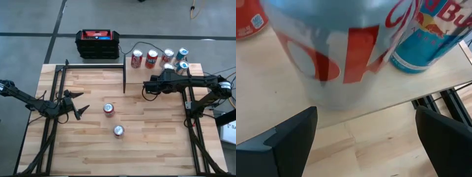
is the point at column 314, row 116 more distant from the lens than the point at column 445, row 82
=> No.
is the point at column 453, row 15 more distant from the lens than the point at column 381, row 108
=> No.
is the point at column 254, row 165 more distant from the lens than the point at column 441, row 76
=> No.
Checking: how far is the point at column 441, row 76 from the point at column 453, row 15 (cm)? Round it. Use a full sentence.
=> The estimated distance from the point at column 453, row 15 to the point at column 441, row 76 is 9 cm.
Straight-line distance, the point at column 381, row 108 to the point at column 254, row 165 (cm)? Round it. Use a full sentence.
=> Taking depth into account, the point at column 381, row 108 and the point at column 254, row 165 are 12 cm apart.
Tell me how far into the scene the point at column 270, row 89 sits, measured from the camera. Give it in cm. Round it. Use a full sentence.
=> Measured from the camera, the point at column 270, row 89 is 15 cm away.
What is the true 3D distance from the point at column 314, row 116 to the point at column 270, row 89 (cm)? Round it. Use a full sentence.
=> Going straight from the point at column 314, row 116 to the point at column 270, row 89 covers 7 cm.
